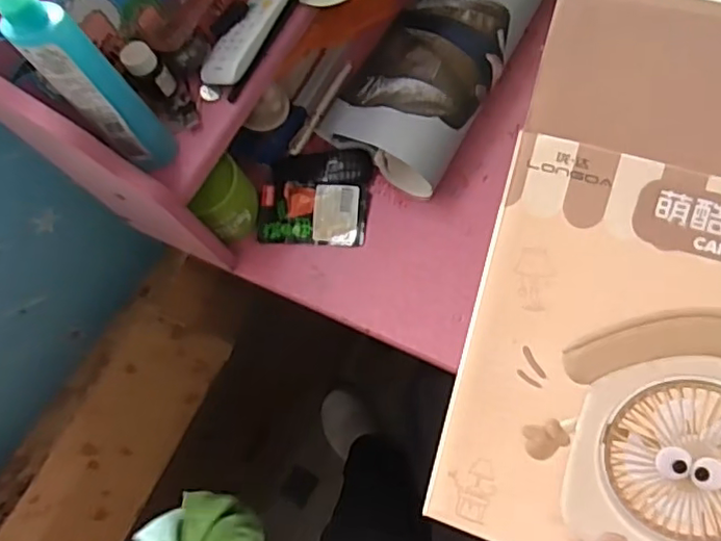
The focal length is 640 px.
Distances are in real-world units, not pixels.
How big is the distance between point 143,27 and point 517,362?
1.634ft

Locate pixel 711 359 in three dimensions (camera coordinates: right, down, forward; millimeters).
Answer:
(132, 34, 227)

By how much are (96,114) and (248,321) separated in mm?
354

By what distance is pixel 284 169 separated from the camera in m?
0.723

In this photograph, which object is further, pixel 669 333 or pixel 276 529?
pixel 276 529

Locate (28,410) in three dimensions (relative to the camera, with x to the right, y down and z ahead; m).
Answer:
(-0.386, 0.162, 0.833)

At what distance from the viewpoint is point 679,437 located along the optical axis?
9.28 inches

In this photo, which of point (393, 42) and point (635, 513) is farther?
point (393, 42)

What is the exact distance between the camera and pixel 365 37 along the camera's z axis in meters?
0.752

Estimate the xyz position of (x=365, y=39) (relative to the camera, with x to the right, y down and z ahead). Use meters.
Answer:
(0.007, -0.279, 0.752)

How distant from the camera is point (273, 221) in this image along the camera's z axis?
0.694 m

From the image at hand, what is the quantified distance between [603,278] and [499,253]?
0.041 meters

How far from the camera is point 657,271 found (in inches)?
8.90

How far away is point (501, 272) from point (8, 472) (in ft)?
2.333

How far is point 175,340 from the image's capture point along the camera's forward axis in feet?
2.469

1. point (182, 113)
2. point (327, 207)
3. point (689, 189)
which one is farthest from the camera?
point (327, 207)

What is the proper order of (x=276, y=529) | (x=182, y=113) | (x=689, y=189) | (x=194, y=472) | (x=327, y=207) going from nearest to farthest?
(x=689, y=189) < (x=182, y=113) < (x=327, y=207) < (x=194, y=472) < (x=276, y=529)

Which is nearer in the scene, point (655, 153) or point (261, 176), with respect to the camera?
point (655, 153)

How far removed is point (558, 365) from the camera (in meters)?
0.248

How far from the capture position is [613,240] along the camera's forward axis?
0.753ft

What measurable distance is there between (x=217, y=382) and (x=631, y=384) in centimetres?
62.0

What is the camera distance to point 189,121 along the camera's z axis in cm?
59.6

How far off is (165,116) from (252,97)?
0.264ft
